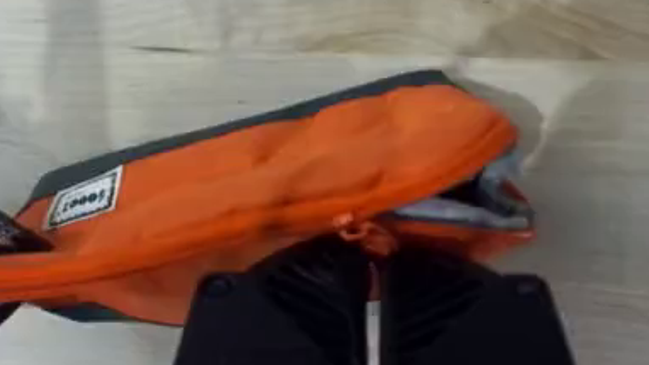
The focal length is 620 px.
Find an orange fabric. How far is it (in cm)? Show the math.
Position in the image: (260, 189)
Endpoints: (12, 301), (486, 105)
Span in pixels = √((486 - 12)² + (301 - 105)²) = 513 px
Real span ≈ 17.4 cm
Distance from the camera = focal length · real span / span in pixels = 620 · 17.4 / 513 = 21.0 cm
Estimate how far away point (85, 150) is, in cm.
30.8
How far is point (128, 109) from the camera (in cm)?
29.9
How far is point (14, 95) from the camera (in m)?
0.31
